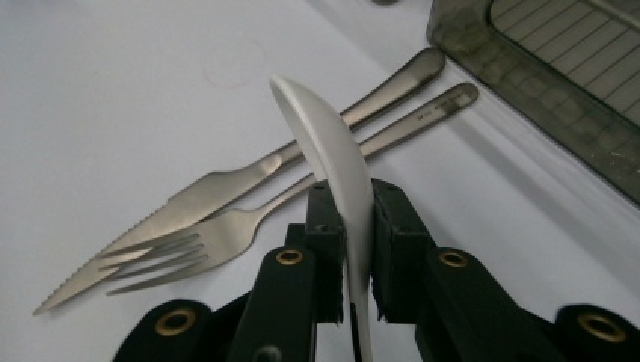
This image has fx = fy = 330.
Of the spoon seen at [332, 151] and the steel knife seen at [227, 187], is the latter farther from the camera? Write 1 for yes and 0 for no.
1
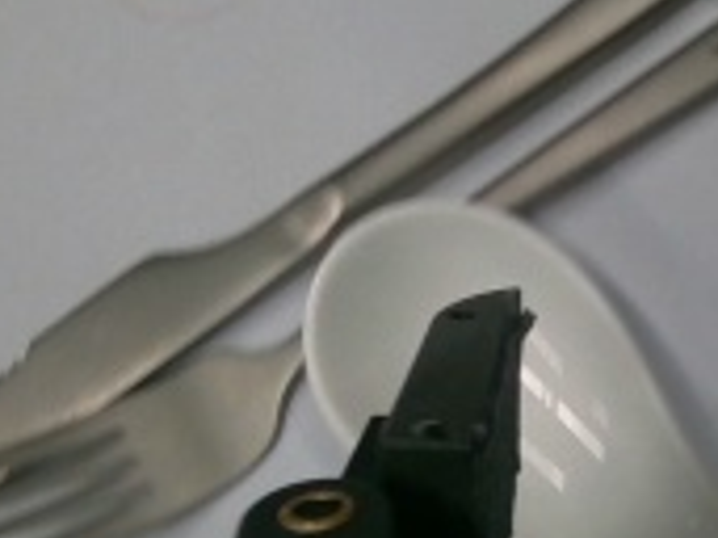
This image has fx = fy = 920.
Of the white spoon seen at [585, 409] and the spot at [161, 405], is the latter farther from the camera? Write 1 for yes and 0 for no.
1
